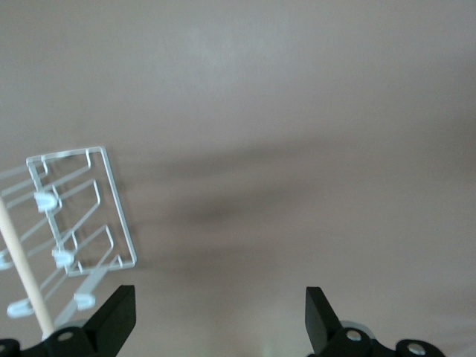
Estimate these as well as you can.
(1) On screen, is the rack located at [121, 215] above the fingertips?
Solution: yes
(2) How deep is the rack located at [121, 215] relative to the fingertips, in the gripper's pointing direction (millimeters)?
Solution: approximately 358 millimeters
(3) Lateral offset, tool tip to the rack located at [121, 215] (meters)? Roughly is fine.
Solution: left 0.21 meters
